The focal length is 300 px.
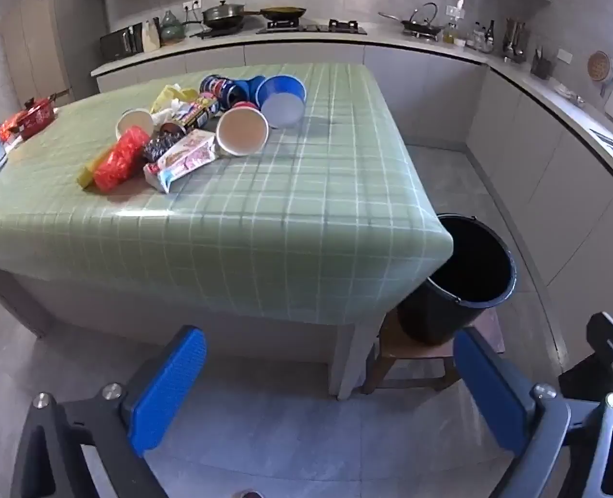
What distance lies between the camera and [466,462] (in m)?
0.738

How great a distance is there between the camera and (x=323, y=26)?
5.254 feet

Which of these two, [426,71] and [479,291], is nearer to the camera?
[479,291]

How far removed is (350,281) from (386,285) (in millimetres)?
44

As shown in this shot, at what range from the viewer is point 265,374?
1020 mm

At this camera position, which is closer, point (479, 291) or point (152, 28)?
point (479, 291)

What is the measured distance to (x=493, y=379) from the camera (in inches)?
2.91

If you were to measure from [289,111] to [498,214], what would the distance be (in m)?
1.625

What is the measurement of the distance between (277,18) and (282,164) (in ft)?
6.200

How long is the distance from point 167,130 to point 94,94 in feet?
7.470

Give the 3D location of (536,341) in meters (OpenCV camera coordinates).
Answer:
(1.052, 0.438, 1.003)

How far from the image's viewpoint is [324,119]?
1.520 feet

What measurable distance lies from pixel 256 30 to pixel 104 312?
6.384 feet

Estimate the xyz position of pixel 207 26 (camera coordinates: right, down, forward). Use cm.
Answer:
(-74.1, -158.1, 158.2)

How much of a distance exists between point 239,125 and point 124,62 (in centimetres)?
212.0

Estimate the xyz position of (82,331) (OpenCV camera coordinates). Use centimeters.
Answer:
(-110.7, 40.5, 109.8)

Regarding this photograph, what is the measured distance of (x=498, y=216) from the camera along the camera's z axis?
151.1 centimetres

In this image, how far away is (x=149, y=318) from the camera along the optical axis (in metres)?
0.888

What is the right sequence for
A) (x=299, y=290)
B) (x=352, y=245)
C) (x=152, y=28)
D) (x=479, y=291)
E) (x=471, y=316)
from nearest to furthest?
(x=352, y=245) < (x=299, y=290) < (x=471, y=316) < (x=479, y=291) < (x=152, y=28)

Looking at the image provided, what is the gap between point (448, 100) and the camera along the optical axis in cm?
167.6

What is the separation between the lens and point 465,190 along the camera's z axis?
166.5 centimetres

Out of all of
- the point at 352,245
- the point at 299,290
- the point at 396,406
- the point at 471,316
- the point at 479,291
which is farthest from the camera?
the point at 396,406

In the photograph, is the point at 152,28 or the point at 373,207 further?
the point at 152,28
